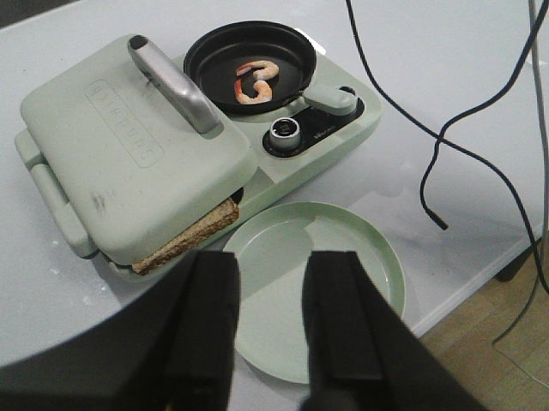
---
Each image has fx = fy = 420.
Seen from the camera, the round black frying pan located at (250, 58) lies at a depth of 0.57m.
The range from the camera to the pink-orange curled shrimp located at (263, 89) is 0.51m.
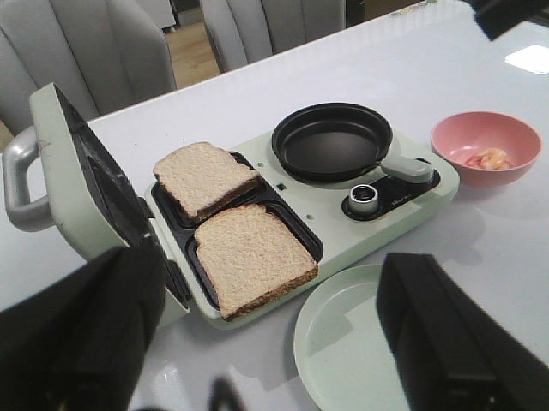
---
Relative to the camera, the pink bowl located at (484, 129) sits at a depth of 0.62m.
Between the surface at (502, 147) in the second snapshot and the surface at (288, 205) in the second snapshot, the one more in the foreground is the surface at (288, 205) in the second snapshot.
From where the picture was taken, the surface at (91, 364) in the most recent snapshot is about 0.07m away.
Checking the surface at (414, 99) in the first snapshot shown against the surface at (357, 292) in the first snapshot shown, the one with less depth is the surface at (357, 292) in the first snapshot shown.
